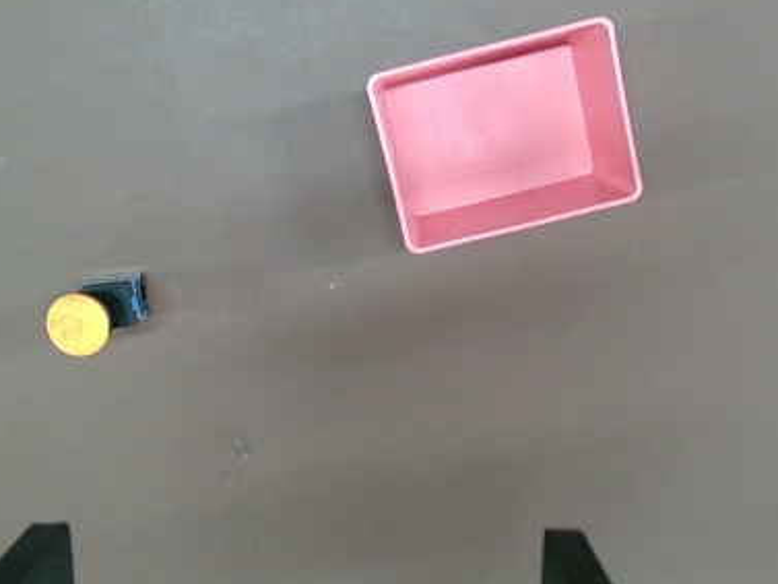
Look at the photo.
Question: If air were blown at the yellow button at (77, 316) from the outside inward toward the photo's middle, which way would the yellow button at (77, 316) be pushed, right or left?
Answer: right

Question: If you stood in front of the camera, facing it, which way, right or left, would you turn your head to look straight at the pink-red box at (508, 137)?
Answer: left

